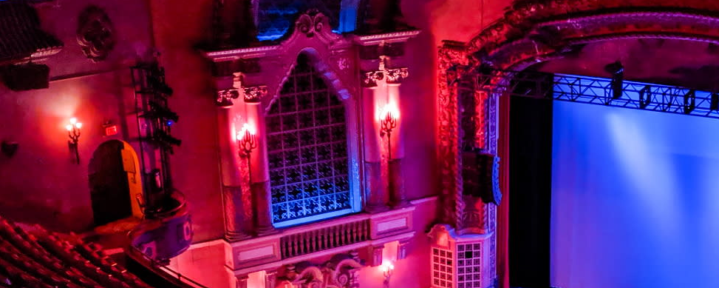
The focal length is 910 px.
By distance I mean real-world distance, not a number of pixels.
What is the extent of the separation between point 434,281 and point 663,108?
5536 mm

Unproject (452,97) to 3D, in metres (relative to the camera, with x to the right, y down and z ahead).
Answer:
(1.69, -0.84, 16.46)

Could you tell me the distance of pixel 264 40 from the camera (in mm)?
14926

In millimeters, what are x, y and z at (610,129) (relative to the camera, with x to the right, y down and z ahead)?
(4620, -266, 16395)

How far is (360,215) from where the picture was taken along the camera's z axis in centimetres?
1638

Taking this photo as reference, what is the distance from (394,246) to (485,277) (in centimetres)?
191

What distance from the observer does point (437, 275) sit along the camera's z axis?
57.2 feet

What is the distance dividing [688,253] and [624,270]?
138 cm

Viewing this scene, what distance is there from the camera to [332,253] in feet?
53.5

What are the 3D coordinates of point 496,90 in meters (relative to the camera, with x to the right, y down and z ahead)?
(2.45, -0.96, 16.19)

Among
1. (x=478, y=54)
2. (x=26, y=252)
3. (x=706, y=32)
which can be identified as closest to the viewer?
(x=26, y=252)

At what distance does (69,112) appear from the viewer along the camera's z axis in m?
13.5

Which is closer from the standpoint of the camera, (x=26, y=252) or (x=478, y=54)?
(x=26, y=252)

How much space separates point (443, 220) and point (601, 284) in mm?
3386

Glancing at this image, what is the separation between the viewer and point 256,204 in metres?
15.6

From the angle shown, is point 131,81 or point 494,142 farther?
point 494,142

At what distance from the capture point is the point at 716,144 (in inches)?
594

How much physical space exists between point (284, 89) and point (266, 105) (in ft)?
1.89

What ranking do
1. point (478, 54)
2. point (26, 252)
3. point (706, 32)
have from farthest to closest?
point (478, 54), point (706, 32), point (26, 252)

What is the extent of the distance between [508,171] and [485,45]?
3.04 metres

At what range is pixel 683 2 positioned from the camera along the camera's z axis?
531 inches

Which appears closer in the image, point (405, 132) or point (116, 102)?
point (116, 102)

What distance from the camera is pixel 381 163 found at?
54.0 feet
